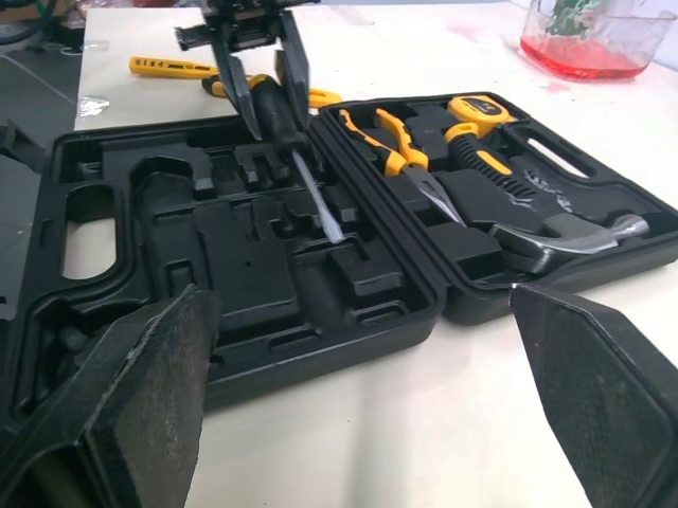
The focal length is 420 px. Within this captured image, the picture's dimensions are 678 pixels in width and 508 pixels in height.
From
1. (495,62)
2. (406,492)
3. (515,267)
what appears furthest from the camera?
(495,62)

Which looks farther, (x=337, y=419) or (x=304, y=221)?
(x=304, y=221)

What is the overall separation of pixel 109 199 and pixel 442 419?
0.228 m

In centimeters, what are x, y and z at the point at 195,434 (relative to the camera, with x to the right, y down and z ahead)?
(-2.7, 3.4, 7.9)

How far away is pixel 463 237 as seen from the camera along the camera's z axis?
23.9 cm

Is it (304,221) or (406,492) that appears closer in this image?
(406,492)

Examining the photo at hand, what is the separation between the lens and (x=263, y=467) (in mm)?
161

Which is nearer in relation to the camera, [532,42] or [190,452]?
[190,452]

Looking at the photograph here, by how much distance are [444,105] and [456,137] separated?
73 mm

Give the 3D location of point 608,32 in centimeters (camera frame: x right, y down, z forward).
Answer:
(33.9, -28.1, 51.5)

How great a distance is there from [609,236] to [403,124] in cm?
17.1

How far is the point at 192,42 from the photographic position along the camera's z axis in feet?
0.874

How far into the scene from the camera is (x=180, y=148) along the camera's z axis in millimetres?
300

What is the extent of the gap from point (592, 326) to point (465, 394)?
0.132m

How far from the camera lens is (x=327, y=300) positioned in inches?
8.52

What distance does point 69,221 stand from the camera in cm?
24.6

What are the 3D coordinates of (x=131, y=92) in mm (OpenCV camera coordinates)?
(-204, -162, 409)

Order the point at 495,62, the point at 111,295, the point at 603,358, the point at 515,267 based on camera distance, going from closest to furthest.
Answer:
the point at 603,358 < the point at 111,295 < the point at 515,267 < the point at 495,62

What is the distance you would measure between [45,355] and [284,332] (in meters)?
0.101

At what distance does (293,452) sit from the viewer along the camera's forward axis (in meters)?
0.166

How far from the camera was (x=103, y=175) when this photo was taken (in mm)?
272

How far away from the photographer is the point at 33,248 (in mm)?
207

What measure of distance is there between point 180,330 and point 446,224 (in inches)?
7.73
